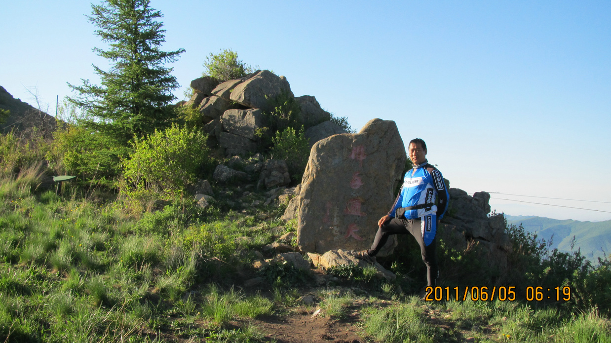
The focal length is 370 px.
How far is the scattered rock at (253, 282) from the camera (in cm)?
540.6
